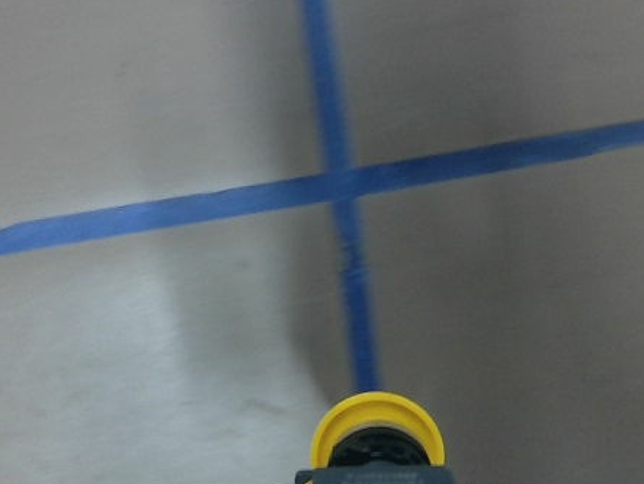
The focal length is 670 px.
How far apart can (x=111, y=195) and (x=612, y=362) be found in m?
0.211

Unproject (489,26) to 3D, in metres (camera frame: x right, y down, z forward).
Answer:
(0.065, -0.084, 0.268)

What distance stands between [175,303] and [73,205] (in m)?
0.056

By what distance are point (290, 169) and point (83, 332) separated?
105 mm

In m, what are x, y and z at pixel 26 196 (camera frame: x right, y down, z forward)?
(-0.117, -0.018, 0.269)

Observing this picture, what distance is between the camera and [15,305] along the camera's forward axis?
0.267 meters

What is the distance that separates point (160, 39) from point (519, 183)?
15.3 centimetres

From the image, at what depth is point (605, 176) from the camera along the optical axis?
0.882 feet

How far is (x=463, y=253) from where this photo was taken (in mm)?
266

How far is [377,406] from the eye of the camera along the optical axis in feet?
0.637

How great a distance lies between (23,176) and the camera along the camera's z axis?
0.884 ft

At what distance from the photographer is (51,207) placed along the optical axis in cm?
27.0

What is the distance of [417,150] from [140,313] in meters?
0.128

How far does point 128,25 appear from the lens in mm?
273

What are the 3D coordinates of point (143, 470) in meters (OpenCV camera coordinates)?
(-0.074, 0.094, 0.272)

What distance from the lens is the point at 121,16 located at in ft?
0.898

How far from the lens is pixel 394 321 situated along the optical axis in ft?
0.869

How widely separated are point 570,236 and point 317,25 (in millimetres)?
130
